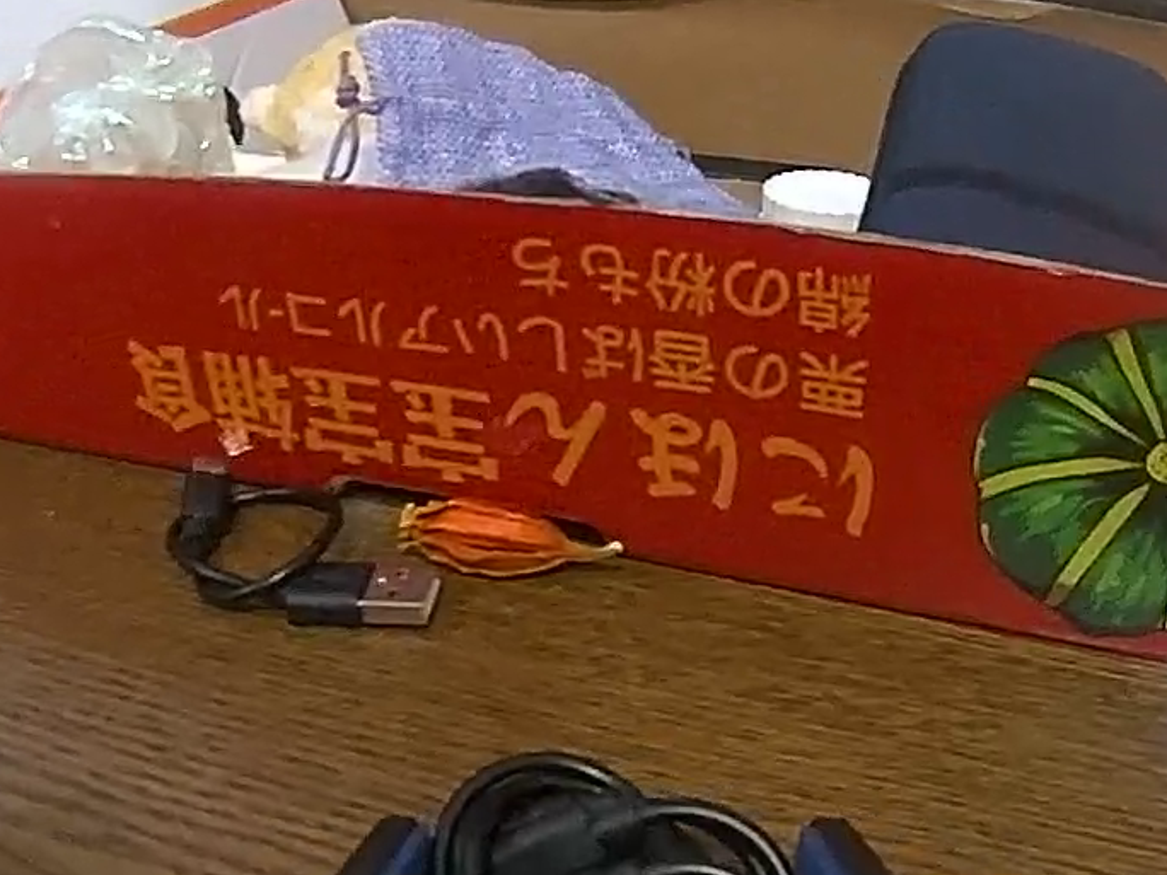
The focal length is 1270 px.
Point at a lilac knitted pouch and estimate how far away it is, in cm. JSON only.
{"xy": [512, 121], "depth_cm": 29.7}
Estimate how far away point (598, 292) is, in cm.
20.7
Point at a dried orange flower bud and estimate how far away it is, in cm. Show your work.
Location: (495, 539)
Edges: (397, 525), (605, 562)
Span in pixels = sqrt((605 - 397)^2 + (562 - 525)^2) = 211 px
Actual span ≈ 4.0 cm
Depth = focal length * actual span / span in pixels = 1270 * 4.0 / 211 = 24.1 cm
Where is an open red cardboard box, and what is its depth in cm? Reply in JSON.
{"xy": [615, 411], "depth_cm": 22.1}
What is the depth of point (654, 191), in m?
0.304
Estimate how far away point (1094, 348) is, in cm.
18.2
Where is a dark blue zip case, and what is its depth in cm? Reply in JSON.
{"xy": [1033, 156], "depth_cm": 24.5}
